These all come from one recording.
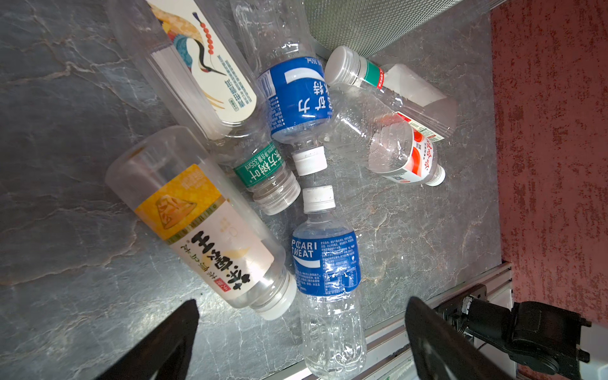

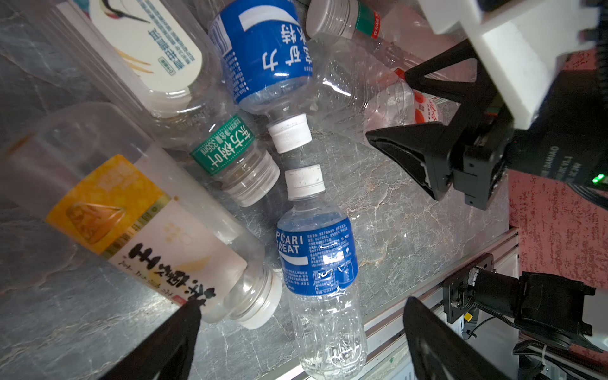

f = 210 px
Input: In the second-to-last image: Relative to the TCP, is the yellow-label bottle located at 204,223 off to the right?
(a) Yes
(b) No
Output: b
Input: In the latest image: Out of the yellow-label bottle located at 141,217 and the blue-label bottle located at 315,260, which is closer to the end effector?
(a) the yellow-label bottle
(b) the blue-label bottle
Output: b
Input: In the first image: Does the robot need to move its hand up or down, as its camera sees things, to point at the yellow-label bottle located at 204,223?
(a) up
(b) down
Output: a
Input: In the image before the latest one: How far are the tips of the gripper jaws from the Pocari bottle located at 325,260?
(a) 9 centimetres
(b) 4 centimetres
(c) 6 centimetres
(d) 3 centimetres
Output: a
